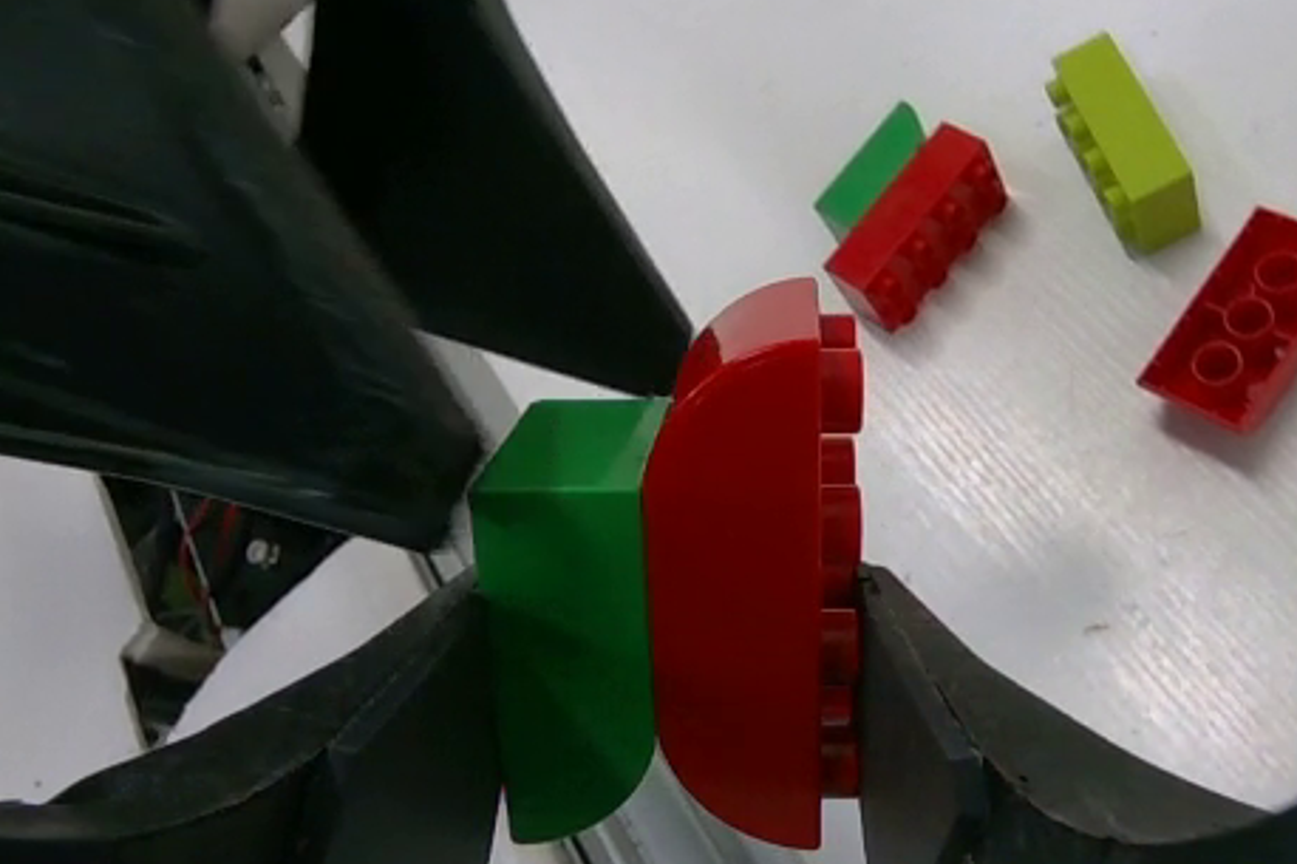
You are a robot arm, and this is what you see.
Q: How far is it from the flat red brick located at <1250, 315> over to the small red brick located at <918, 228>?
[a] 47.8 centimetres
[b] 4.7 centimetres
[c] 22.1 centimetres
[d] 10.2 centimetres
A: d
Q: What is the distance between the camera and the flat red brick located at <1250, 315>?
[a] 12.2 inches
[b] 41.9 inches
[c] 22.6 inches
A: a
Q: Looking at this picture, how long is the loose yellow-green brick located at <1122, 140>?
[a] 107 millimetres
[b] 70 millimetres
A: b
